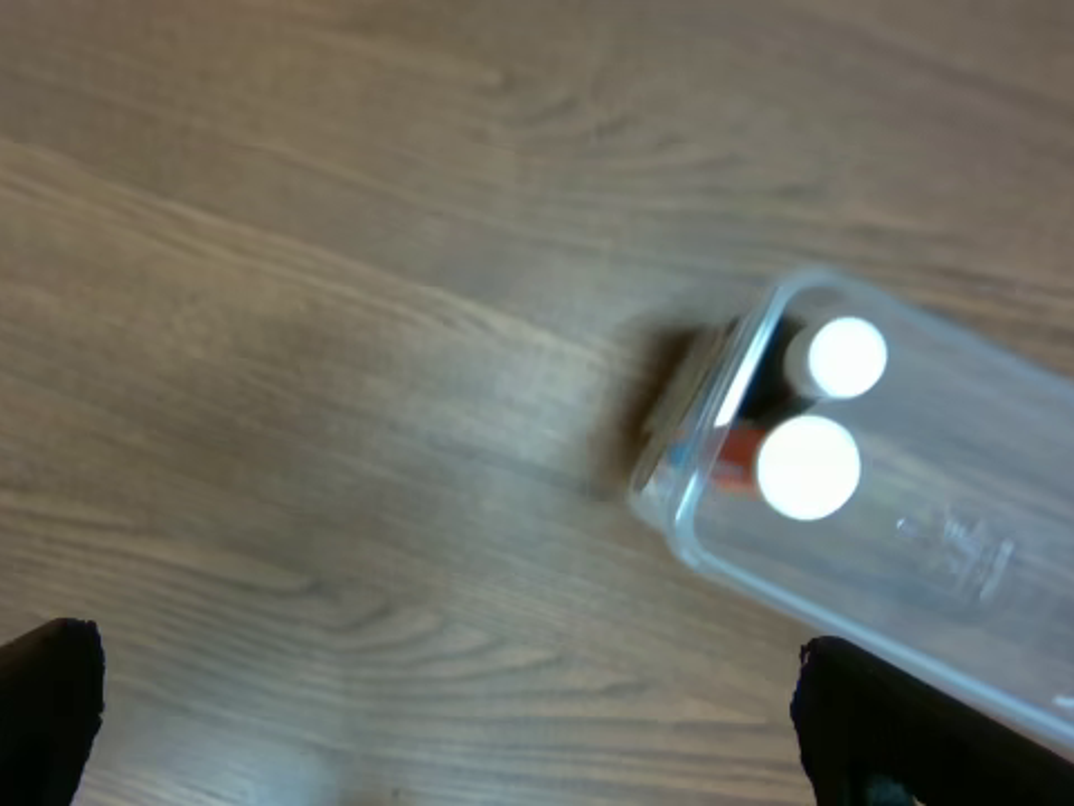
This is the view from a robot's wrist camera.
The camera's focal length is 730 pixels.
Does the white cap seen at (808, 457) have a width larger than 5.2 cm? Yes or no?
No

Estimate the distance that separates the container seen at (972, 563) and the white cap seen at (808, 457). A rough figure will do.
About 22 cm apart.

